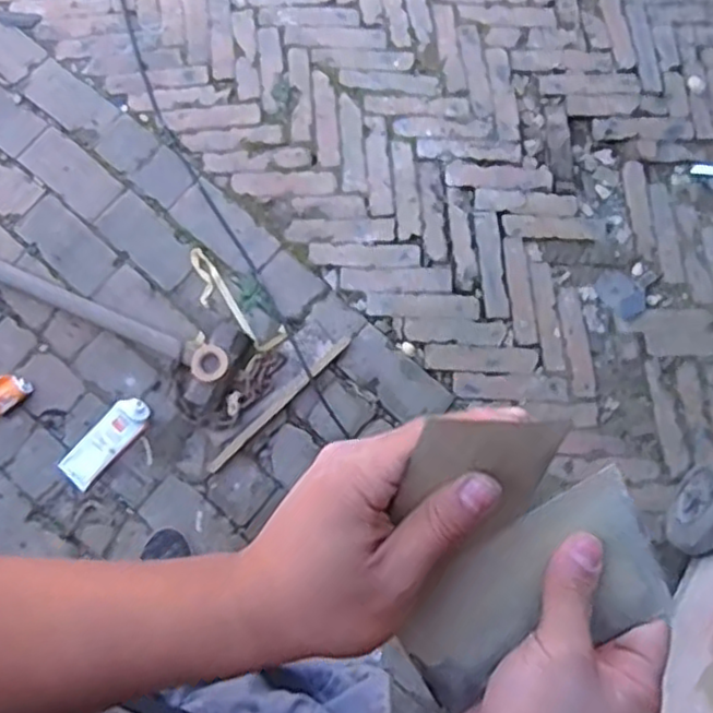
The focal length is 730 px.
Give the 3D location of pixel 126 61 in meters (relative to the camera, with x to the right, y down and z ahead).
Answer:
(-0.501, -0.640, 1.521)

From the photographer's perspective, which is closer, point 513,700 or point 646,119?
point 513,700

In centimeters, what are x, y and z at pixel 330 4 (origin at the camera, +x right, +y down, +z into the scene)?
(-5.8, -77.5, 153.9)

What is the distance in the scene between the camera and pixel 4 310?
142.8 cm

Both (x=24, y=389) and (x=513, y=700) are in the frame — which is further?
(x=24, y=389)

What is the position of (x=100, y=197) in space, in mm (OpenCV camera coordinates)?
(-530, -331, 1478)

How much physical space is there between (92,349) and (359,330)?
1.727 feet

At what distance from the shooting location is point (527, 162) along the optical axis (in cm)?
152.0

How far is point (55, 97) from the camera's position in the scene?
1510 millimetres

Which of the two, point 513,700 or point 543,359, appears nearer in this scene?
point 513,700

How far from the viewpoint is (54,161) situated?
149.2cm

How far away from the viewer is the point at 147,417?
1403mm

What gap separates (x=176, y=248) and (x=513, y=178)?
715 millimetres

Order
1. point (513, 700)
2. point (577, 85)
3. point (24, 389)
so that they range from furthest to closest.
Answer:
point (577, 85)
point (24, 389)
point (513, 700)

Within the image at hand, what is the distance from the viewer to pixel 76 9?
60.29 inches

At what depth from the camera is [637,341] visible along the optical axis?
1470 mm

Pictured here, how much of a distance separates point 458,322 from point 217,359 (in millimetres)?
475

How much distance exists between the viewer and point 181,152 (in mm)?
1493

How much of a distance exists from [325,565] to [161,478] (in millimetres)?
1147

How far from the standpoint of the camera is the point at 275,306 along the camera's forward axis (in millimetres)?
1437

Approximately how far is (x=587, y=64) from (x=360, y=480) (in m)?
1.493

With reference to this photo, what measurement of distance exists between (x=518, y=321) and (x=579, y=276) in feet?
0.550

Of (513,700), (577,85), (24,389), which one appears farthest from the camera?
(577,85)
